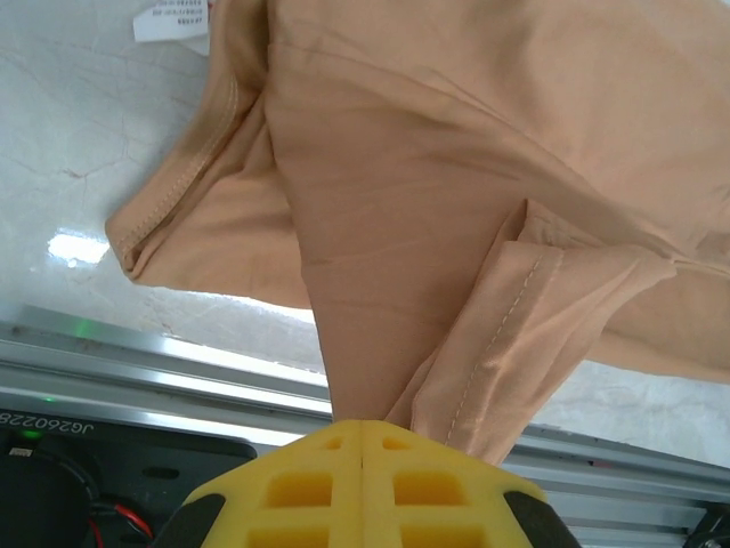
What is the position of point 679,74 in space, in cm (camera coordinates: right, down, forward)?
(15.9, -9.9, 21.9)

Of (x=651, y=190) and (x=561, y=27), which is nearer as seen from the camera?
(x=561, y=27)

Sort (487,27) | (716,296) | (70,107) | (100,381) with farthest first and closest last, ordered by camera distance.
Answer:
(716,296)
(100,381)
(487,27)
(70,107)

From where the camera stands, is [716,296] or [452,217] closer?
[452,217]

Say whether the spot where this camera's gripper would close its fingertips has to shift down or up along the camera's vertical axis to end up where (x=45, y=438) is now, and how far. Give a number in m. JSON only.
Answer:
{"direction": "down", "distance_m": 0.032}

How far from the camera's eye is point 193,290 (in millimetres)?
187

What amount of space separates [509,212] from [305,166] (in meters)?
0.089

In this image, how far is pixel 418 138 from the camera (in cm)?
18.4

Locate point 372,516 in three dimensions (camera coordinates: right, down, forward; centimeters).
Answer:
(0.2, 3.1, 5.8)

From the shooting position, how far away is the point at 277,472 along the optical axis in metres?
0.070

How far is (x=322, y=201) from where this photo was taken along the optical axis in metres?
0.178

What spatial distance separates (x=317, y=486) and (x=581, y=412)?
0.274 m

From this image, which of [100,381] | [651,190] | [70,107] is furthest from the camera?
[651,190]

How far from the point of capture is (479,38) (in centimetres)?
18.1

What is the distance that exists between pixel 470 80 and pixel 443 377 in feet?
0.402

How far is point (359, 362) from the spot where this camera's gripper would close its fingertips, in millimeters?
68

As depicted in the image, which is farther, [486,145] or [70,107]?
[486,145]

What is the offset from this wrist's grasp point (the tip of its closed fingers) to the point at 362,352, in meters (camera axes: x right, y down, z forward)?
(0.001, -0.008, 0.069)

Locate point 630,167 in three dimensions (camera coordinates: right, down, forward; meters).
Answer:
(0.139, -0.055, 0.227)

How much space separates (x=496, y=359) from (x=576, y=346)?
50 mm

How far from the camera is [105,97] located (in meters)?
0.155

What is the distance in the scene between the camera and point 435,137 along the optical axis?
0.609ft

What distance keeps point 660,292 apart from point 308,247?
22.5 cm

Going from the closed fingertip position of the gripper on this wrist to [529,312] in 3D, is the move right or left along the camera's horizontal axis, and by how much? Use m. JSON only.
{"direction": "right", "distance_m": 0.059}

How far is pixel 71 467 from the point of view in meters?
0.183

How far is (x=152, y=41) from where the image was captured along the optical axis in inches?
6.04

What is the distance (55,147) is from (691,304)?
1.132 feet
